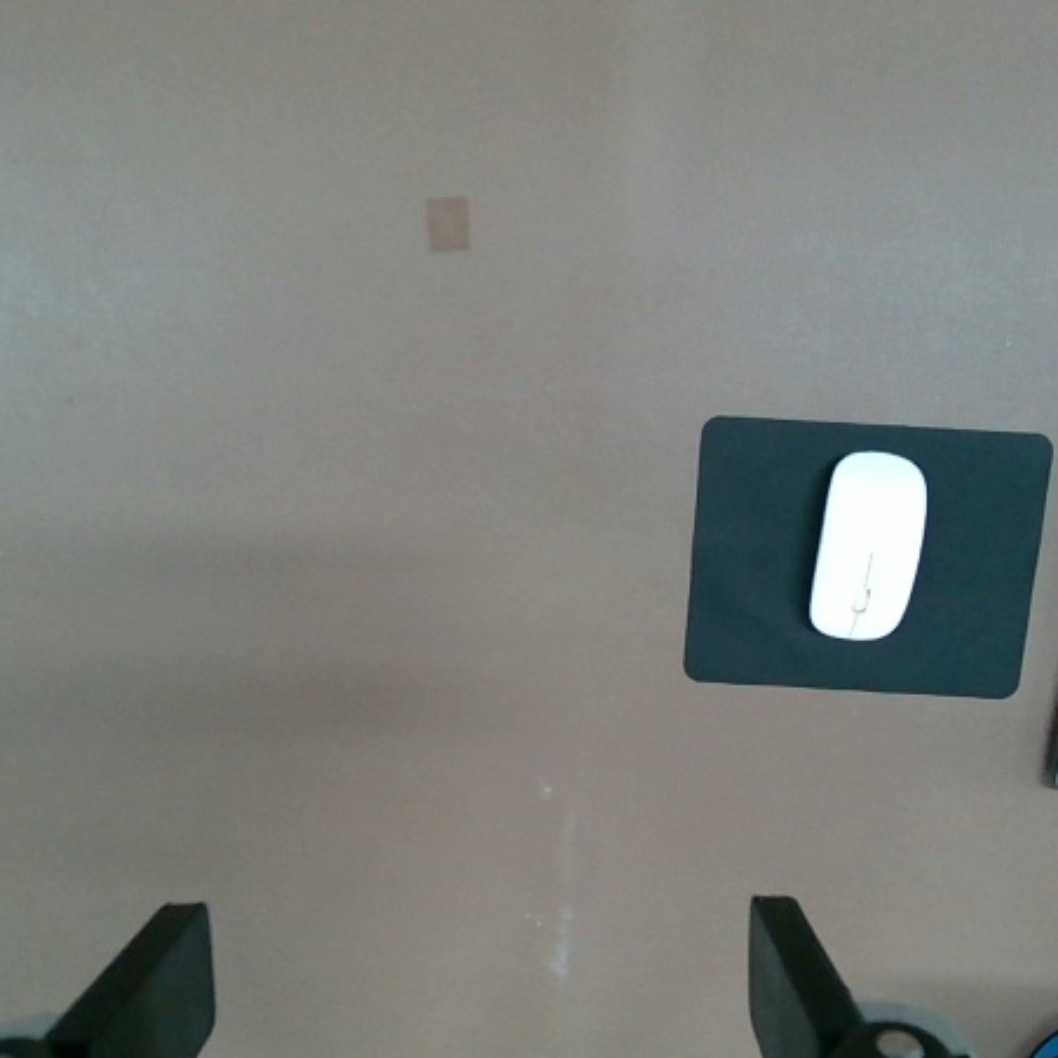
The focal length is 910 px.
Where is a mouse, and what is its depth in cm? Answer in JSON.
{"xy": [876, 493], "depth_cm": 51.9}
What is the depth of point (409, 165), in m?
0.52
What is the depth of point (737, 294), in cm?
52.7
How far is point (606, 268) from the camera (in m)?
0.53
